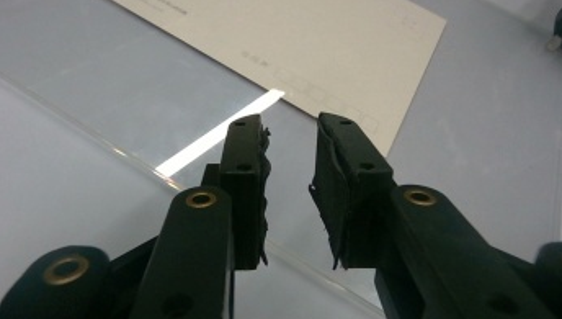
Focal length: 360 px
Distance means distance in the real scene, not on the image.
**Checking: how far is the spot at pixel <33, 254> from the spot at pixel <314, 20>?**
About 18.8 centimeters

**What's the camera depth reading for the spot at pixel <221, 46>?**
About 19.0 centimeters

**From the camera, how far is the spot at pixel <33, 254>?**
About 12.2 centimeters

